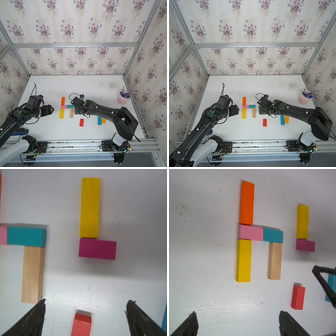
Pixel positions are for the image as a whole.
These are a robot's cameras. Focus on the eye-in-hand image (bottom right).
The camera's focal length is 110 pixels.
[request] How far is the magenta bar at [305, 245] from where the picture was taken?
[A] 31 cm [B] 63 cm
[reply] [A]
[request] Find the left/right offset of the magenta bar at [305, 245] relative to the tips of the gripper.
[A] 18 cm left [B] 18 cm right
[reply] [B]
